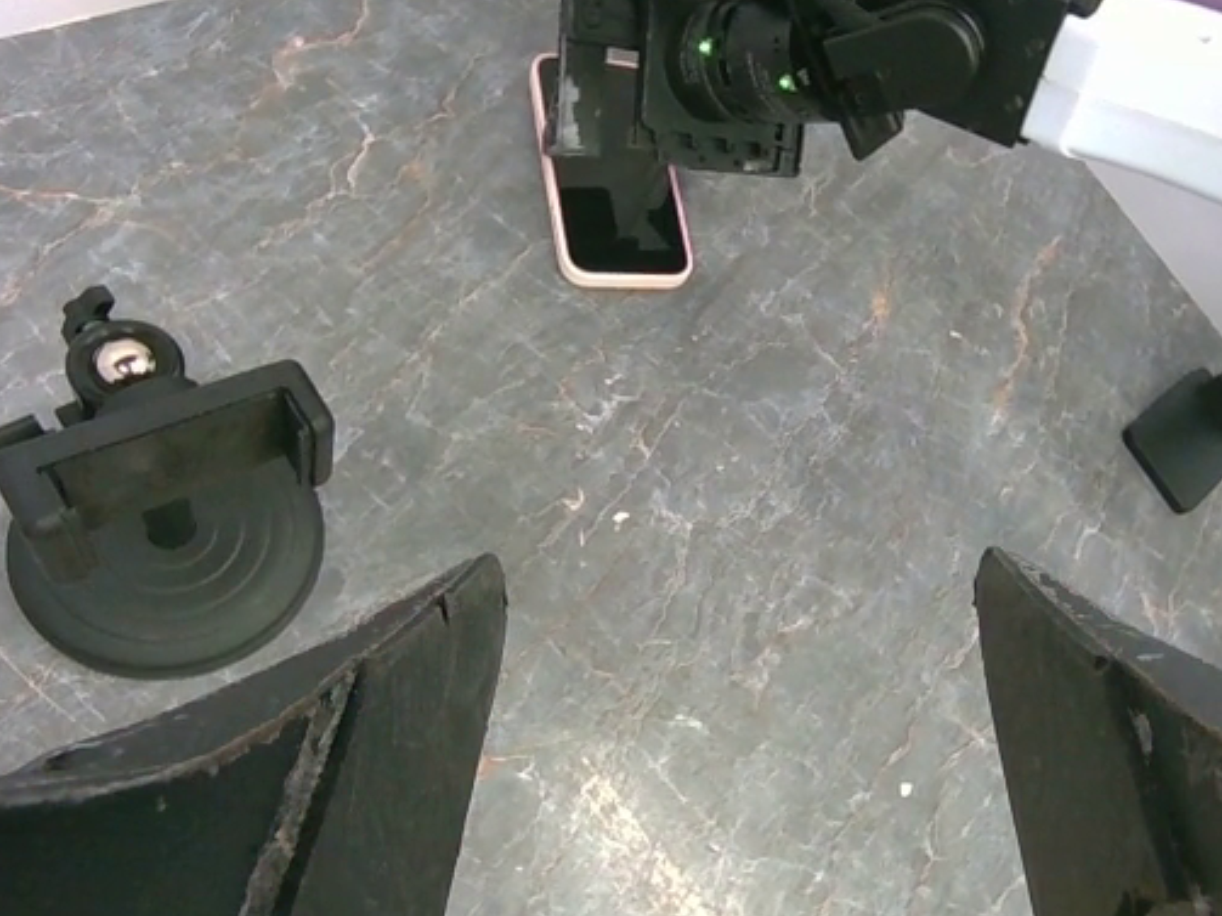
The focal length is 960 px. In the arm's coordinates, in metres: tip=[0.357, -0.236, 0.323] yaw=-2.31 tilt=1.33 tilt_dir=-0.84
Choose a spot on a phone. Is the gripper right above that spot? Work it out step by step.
Phone: pixel (620, 224)
Going straight down, the gripper lands at: (477, 777)
Gap right in the image ≈ 0.043 m
Gap up in the image ≈ 0.295 m
Image right, in the arm's axes = (cos(yaw), sin(yaw)) = (cos(-2.31), sin(-2.31)) = (-0.674, -0.739)
Image up, in the arm's axes = (-sin(yaw), cos(yaw)) = (0.739, -0.674)
Move = gap right * image right + gap up * image up = 0.043 * (-0.674, -0.739) + 0.295 * (0.739, -0.674) = (0.189, -0.231) m
Target = tip + move = (0.357, -0.236) + (0.189, -0.231) = (0.546, -0.467) m
Distance to move = sqrt(0.189^2 + (-0.231)^2) = 0.298 m
Lined up (within 0.02 m)? 0.298 >= 0.02, so no
